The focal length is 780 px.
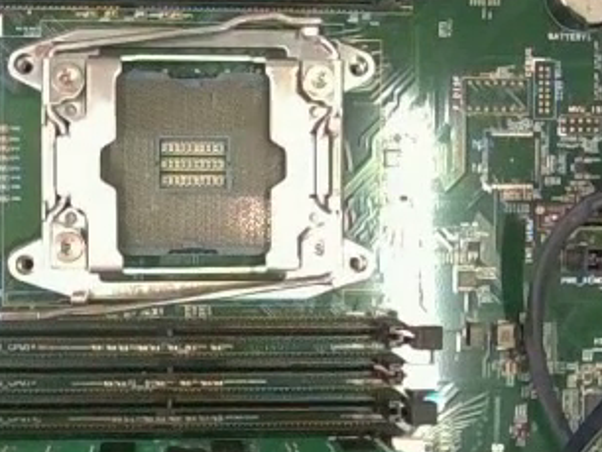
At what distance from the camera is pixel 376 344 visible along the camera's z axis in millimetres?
225

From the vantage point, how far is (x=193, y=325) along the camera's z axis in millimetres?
215

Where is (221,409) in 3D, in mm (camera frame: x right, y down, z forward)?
(-23, 52, 218)

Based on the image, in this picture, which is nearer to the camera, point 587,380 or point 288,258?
point 288,258

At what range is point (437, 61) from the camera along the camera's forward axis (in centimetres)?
23.1

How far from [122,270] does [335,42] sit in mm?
87

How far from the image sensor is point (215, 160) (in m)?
0.216

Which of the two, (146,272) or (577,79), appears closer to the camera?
(146,272)

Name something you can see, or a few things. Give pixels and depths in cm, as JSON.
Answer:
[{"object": "ram", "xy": [146, 451], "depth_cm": 20.3}, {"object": "open processor socket", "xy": [193, 169], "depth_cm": 21.5}, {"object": "motherboard", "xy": [479, 146], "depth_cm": 23.4}]

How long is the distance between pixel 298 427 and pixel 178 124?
0.092m

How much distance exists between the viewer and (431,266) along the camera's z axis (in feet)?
0.759

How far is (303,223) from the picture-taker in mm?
220

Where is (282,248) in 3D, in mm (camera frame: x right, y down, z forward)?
(-6, 6, 218)

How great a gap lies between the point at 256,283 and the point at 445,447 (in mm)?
74

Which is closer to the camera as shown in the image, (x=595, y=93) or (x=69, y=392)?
(x=69, y=392)

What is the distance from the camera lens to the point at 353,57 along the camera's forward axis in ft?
0.739

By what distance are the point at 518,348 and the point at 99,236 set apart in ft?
0.411

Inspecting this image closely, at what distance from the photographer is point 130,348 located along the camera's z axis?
0.214m
